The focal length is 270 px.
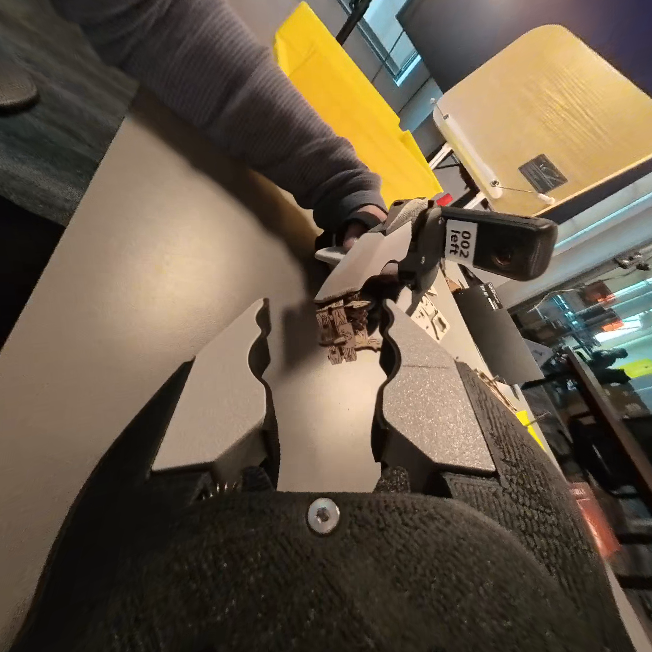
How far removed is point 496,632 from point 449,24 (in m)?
1.627

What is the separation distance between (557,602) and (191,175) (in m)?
0.282

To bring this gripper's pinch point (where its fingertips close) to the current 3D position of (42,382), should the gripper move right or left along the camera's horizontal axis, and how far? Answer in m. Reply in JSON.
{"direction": "left", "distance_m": 0.111}

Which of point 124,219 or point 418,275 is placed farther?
point 418,275

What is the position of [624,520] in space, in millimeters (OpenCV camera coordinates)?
(4062, 2652, 3724)

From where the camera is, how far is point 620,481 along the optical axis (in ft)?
6.679

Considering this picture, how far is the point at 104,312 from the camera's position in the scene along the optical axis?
0.134 meters

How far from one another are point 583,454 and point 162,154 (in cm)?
311.3

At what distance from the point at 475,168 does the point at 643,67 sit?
155.1 centimetres

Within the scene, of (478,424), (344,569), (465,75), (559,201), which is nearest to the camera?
(344,569)

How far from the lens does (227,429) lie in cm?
7.0

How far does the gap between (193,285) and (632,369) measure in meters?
6.890

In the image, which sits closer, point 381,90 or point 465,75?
point 465,75

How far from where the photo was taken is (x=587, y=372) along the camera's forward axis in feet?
6.543

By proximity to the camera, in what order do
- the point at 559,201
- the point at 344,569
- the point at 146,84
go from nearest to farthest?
the point at 344,569 → the point at 146,84 → the point at 559,201

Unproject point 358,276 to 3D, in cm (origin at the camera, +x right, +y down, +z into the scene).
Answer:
(2.0, -3.0, 16.6)

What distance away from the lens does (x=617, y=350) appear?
15.616 feet

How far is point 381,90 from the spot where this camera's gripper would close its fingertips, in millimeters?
3031

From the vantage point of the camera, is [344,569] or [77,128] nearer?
[344,569]

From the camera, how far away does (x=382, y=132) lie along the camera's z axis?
0.372m

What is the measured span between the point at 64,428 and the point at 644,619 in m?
4.639

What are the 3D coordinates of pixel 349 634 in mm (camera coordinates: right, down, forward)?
(3, 43, 38)

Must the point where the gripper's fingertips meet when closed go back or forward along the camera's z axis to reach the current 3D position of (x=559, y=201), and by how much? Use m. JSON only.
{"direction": "forward", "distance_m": 0.289}

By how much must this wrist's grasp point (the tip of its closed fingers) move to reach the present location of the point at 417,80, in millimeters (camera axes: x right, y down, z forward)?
(763, -2042, 2136)

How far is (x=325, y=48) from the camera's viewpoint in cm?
44.3

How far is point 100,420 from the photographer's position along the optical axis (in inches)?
4.50

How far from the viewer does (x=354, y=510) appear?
0.051 m
